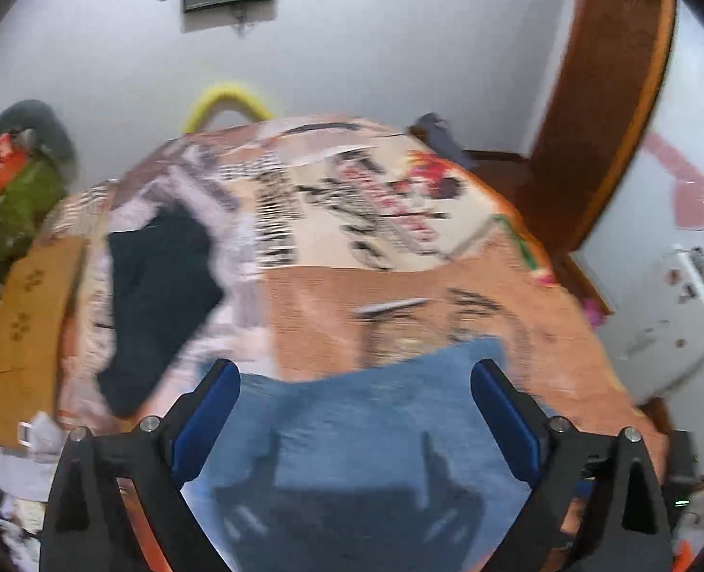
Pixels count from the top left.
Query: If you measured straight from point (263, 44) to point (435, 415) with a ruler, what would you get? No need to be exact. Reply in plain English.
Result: Close to 147 cm.
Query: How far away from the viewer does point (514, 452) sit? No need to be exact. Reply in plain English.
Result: That's 7 cm.
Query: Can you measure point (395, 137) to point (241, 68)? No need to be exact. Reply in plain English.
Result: Approximately 93 cm.
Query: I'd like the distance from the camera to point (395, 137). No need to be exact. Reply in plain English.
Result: About 66 cm.
